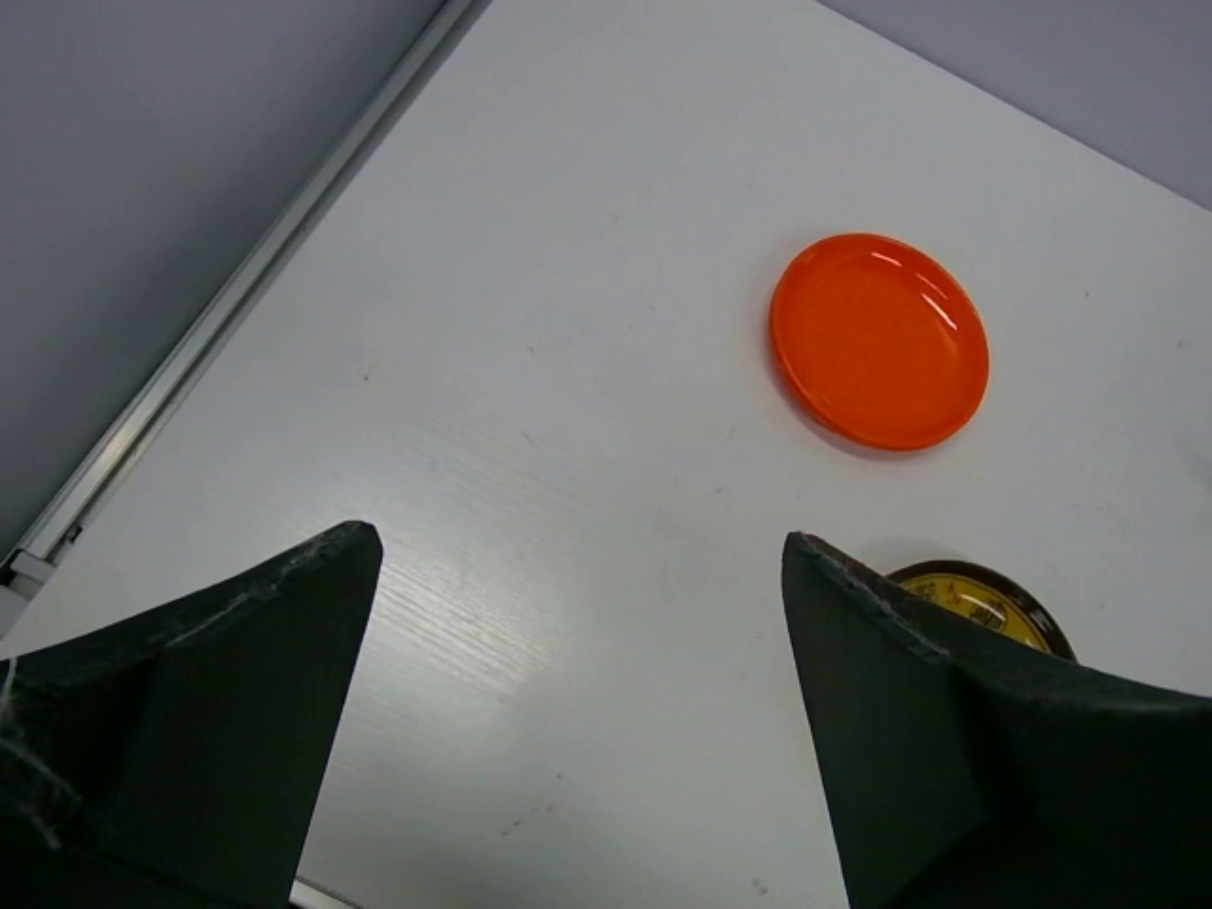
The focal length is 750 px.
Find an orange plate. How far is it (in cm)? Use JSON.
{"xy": [879, 339], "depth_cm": 48.8}
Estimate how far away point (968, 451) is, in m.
0.480
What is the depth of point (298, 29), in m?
0.434
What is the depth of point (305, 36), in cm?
44.3
